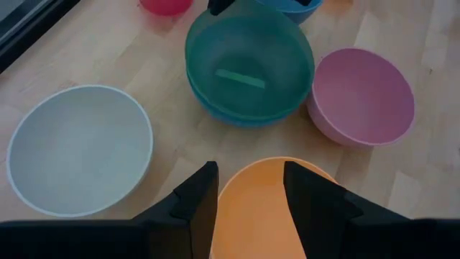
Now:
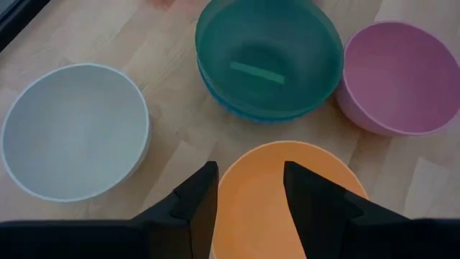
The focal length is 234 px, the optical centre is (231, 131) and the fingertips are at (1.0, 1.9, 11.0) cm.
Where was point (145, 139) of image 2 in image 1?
[150, 155]
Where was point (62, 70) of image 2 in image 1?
[69, 91]
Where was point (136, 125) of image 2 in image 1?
[137, 142]
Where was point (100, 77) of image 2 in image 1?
[104, 97]
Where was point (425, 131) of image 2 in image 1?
[386, 141]
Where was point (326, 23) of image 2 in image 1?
[300, 40]
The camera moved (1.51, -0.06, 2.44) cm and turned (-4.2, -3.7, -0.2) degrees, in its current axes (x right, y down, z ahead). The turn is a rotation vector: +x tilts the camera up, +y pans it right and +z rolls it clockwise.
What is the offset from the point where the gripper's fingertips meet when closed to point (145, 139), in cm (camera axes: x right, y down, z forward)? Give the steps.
In image 1: (150, 155)
Lens distortion: small
Without the rotation = (150, 155) rotated by (4.2, 3.7, 0.2) degrees = (167, 137)
Shift in x = 167 - 145 = 22 px
Pixels from centre = 167 - 231 = -64 px
Depth = (focal length × move right - pixels from centre × move ahead) / shift = (234 × 1.51 - (-64) × 2.44) / 22 = (353.34 - (-156.16)) / 22 = 509.5 / 22 = 23.2 cm
Right of the camera = (x - centre x) × depth / focal length = (145 - 231) × 23.2 / 234 = -8.5 cm
Down from the camera = (y - centre y) × depth / focal length = (139 - 131) × 23.2 / 234 = 0.8 cm
Offset = (right, down, depth) - fingertips = (-8.5, 0.8, 23.2) - (1.0, 1.9, 11.0) = (-9.5, -1.1, 12.2) cm
Between the fingers? no
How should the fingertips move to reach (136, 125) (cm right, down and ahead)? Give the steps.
In image 1: (137, 142)
Lens distortion: small
Without the rotation = (137, 142) rotated by (4.2, 3.7, 0.2) degrees = (154, 124)
Shift in x = 154 - 136 = 18 px
Pixels from centre = 154 - 231 = -77 px
Depth = (focal length × move right - pixels from centre × move ahead) / shift = (234 × 1.51 - (-77) × 2.44) / 18 = (353.34 - (-187.88)) / 18 = 541.22 / 18 = 30.1 cm
Right of the camera ≈ -12.4 cm
Down from the camera ≈ -0.8 cm
Offset = (right, down, depth) - fingertips = (-12.4, -0.8, 30.1) - (1.0, 1.9, 11.0) = (-13.4, -2.7, 19.1) cm
Between the fingers? no
